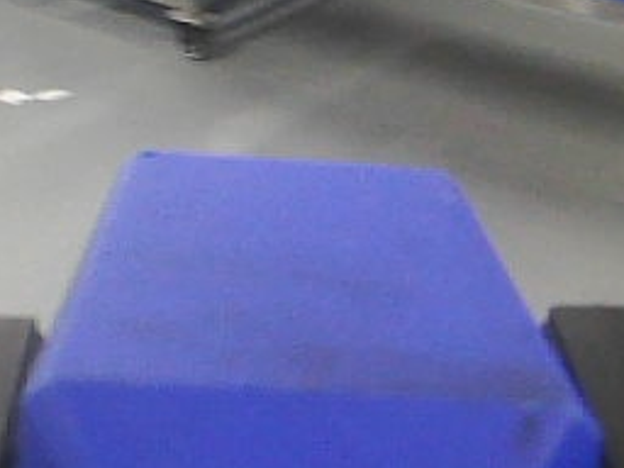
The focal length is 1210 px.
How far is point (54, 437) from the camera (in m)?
0.089
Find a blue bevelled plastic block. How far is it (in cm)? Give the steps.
Position in the image: (305, 422)
Edges: (20, 421), (591, 421)
Size in pixels = 591 − 20 = 571 px
Actual size ≈ 4.2 cm
Distance = focal length × actual size ÷ size in pixels = 1210 × 4.2 ÷ 571 = 8.9 cm
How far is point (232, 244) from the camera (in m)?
0.112
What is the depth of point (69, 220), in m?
2.051
